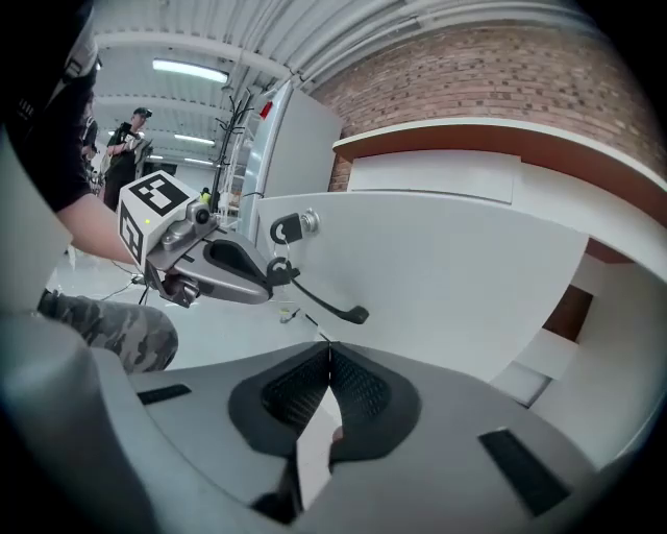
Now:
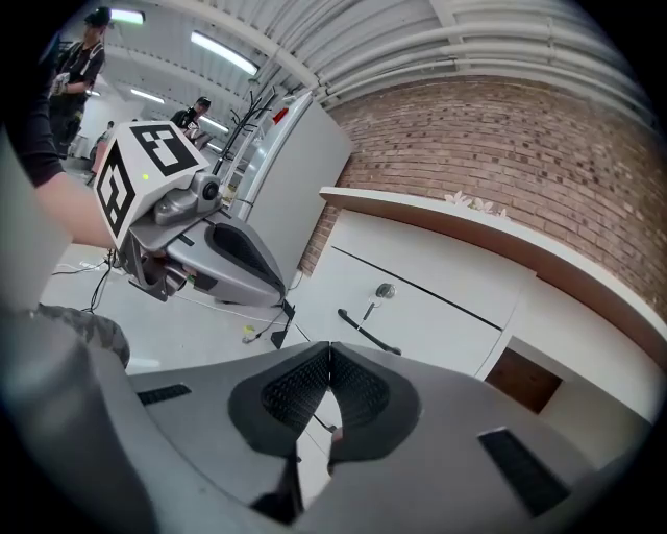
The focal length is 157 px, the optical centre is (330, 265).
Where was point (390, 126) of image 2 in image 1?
[372, 95]
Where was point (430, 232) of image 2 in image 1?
[430, 149]
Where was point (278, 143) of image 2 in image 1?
[273, 135]
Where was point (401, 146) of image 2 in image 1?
[388, 110]
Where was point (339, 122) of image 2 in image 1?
[323, 102]
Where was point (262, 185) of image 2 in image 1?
[267, 175]
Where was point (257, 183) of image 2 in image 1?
[263, 174]
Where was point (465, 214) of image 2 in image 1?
[447, 120]
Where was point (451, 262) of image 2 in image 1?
[453, 165]
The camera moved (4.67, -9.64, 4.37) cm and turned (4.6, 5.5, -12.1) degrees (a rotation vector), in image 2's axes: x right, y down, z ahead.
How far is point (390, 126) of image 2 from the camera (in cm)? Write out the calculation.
In image 1: (372, 95)
Lens distortion: too large to triangulate
Depth by eye ≈ 101.2 cm
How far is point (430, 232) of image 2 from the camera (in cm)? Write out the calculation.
In image 1: (430, 149)
Lens distortion: too large to triangulate
Depth by eye ≈ 19.6 cm
